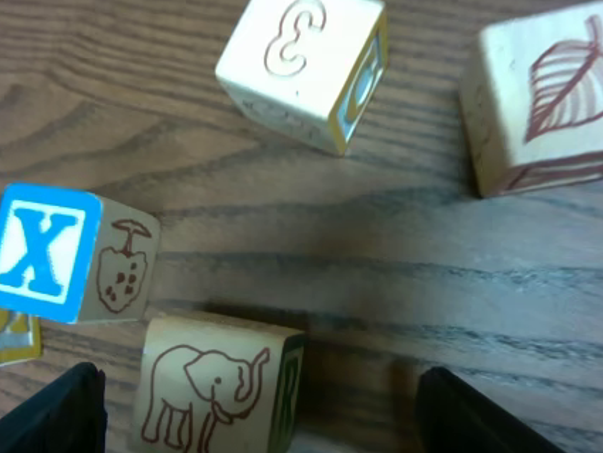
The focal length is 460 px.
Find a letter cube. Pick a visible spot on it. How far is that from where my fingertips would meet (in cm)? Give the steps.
Where the fingertips would meet: at (271, 389), depth: about 9.5 cm
Letter cube: at (70, 259), depth: about 10.7 cm
Forward = object depth - fingertip depth = 10.7 - 9.5 = 1.2 cm
Right of the fingertips: about -4.7 cm
Down from the fingertips: about -2.6 cm
Distance = sqrt(forward^2 + right^2 + down^2) = sqrt(1.2^2 + (-4.7)^2 + (-2.6)^2) = 5.5 cm
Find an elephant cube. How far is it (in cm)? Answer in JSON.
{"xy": [222, 362], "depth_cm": 9.4}
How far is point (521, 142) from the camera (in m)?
0.089
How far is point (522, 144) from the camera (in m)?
0.089
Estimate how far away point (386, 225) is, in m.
0.121
